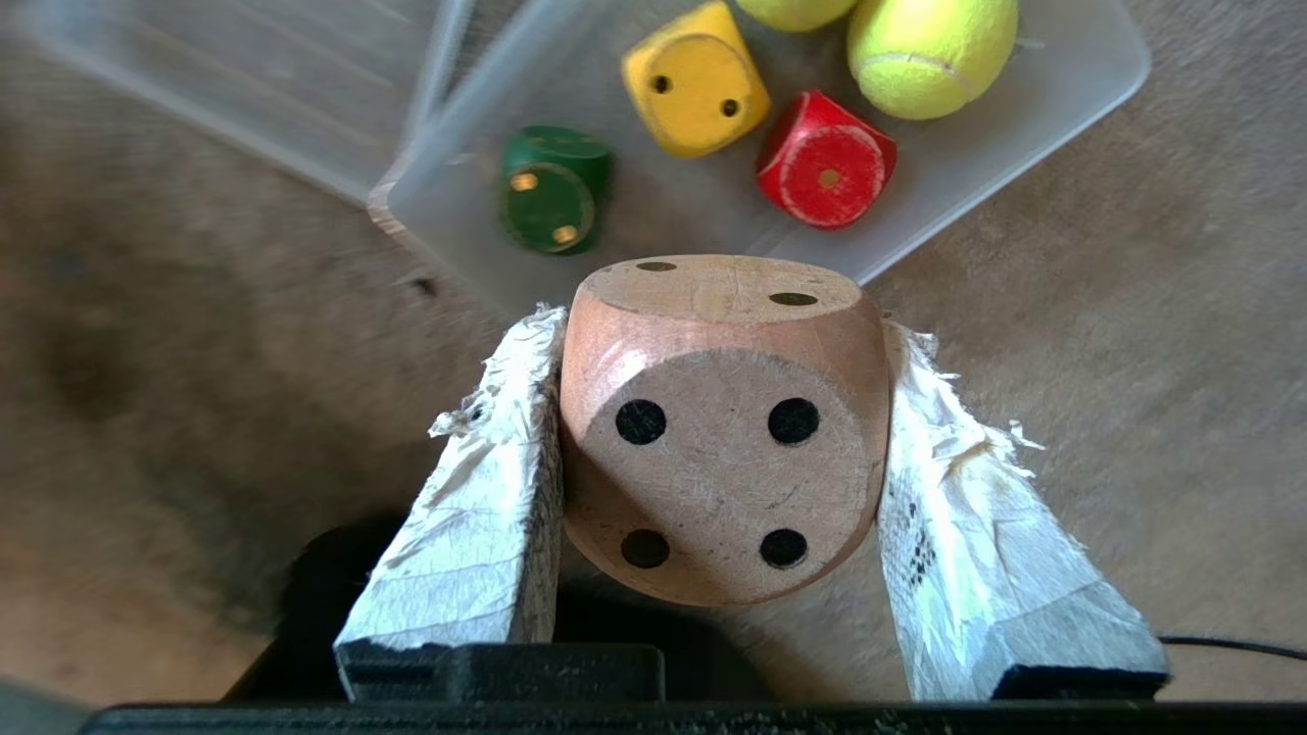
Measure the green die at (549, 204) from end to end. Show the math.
Actual size ≈ 6.1 cm
Edge pixels: (541, 251), (564, 128)
Apparent size = √((564 - 541)² + (251 - 128)²) = 125 px
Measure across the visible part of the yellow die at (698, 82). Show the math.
Actual size ≈ 5.3 cm
Edge pixels: (638, 113), (749, 57)
Apparent size = √((749 - 638)² + (113 - 57)²) = 124 px
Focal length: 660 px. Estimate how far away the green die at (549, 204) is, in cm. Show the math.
Distance = focal length · actual size / apparent size = 660 · 6.1 / 125 = 32.2 cm
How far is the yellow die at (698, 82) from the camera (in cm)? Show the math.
Distance = focal length · actual size / apparent size = 660 · 5.3 / 124 = 28.2 cm
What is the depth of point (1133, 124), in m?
0.325
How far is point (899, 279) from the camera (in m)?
0.378
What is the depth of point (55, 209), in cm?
40.0
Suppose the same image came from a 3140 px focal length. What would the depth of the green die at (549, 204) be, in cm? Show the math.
Distance = focal length · actual size / apparent size = 3140 · 6.1 / 125 = 153.2 cm
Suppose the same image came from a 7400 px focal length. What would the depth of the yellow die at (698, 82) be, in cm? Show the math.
Distance = focal length · actual size / apparent size = 7400 · 5.3 / 124 = 316.3 cm
